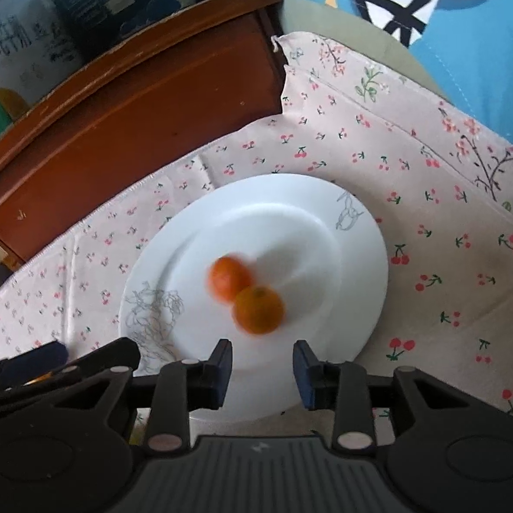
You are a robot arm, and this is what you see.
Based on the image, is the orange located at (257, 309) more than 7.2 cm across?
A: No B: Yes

A

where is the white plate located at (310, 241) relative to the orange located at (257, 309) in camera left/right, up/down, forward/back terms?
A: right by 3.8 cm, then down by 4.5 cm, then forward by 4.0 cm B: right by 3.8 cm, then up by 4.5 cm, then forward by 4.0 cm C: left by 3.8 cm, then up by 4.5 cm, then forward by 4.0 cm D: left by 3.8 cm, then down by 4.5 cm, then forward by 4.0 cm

B

